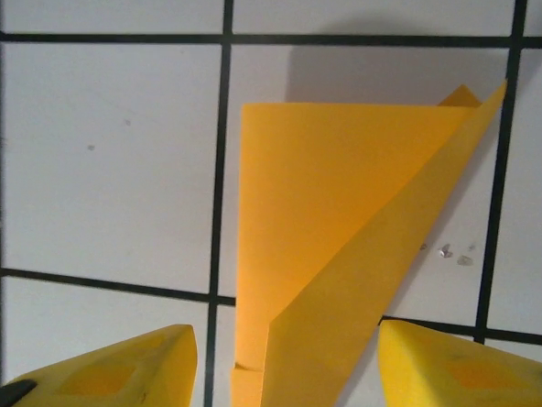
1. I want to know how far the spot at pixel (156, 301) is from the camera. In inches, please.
5.8
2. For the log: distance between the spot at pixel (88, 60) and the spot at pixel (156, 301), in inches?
4.0
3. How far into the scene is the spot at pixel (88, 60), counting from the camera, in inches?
5.8
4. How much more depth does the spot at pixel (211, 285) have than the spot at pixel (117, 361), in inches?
2.9
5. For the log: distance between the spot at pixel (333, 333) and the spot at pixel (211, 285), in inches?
2.1
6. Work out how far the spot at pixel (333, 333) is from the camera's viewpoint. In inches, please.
4.6
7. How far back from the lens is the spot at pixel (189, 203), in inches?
5.6
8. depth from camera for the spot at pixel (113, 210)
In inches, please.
5.9
